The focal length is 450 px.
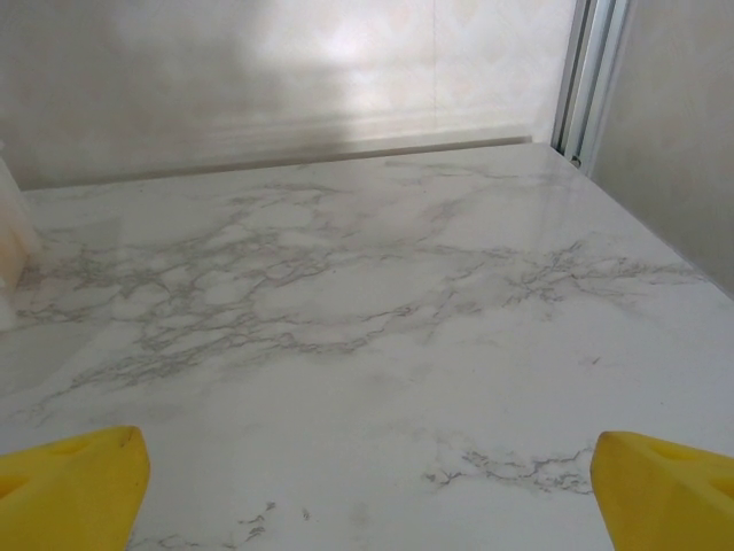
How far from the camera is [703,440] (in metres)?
0.196

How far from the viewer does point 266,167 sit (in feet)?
1.584

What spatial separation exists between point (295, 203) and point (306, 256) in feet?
0.273

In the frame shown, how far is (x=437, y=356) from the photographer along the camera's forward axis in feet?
0.796

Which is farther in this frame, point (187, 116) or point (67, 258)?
point (187, 116)

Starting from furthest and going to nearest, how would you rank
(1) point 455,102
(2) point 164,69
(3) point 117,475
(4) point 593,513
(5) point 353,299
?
(1) point 455,102 > (2) point 164,69 > (5) point 353,299 > (4) point 593,513 > (3) point 117,475

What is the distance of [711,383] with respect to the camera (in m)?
0.220

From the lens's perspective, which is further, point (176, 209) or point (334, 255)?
point (176, 209)

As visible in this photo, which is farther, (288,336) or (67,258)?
(67,258)

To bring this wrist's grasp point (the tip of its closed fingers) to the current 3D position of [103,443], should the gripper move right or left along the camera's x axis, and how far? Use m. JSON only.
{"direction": "left", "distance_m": 0.049}

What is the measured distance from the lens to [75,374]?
244 mm

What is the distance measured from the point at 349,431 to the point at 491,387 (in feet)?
0.243

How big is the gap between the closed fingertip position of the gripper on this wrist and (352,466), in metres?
0.111

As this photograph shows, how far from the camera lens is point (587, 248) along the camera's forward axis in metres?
0.317

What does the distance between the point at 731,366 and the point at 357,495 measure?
0.653 feet

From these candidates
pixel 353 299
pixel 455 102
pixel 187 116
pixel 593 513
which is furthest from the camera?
pixel 455 102

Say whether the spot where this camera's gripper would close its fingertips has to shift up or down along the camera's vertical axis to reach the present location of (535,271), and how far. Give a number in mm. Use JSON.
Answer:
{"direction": "up", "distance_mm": 41}

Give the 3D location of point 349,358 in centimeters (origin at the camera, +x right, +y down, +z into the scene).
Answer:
(-0.9, 4.3, 24.5)

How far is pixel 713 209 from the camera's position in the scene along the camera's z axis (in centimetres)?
33.5

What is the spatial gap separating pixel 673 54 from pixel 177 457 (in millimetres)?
453

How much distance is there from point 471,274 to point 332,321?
0.325 ft

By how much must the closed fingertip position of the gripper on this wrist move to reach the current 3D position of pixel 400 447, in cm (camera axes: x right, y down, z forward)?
(1.5, 3.9, 10.8)

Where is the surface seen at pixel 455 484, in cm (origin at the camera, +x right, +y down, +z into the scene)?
(3.7, 8.5, 18.6)

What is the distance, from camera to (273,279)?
0.997 ft

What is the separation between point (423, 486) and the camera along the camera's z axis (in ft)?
0.611

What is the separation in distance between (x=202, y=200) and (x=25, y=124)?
0.194m

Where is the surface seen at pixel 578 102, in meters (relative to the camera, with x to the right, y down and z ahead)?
(0.219, -0.183, 0.463)
